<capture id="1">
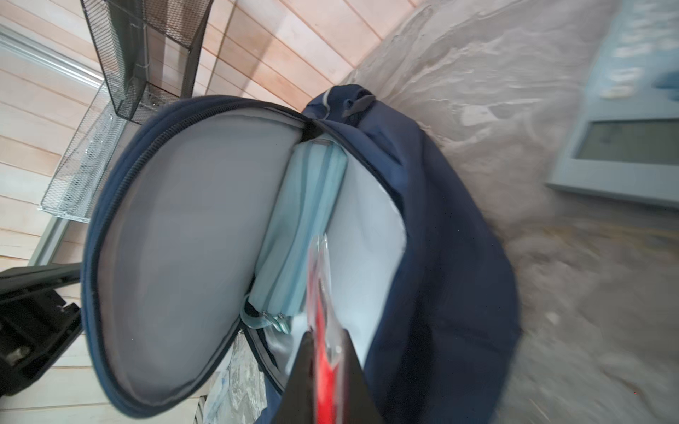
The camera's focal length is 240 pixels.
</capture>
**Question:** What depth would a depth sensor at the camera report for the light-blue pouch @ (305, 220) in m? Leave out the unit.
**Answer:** 0.264

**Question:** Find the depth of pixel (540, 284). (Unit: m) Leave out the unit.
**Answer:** 0.151

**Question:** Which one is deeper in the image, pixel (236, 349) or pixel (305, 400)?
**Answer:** pixel (236, 349)

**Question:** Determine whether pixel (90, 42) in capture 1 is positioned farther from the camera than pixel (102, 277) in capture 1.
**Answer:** Yep.

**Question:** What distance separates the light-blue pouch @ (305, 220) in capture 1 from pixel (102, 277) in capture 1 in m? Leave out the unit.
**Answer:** 0.167

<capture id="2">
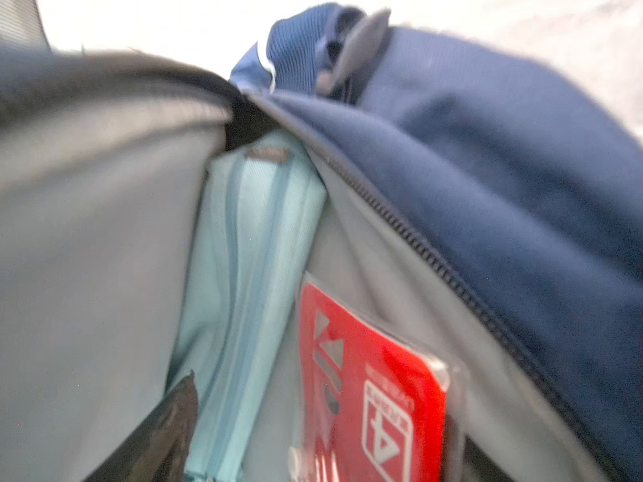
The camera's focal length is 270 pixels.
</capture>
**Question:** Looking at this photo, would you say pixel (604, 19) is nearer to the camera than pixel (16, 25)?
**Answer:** Yep.

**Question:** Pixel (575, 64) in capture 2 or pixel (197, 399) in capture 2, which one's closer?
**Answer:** pixel (197, 399) in capture 2

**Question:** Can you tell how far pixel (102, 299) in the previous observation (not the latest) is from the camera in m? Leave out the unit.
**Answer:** 0.144

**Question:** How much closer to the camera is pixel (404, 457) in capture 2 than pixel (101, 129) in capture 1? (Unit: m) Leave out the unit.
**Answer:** 0.499

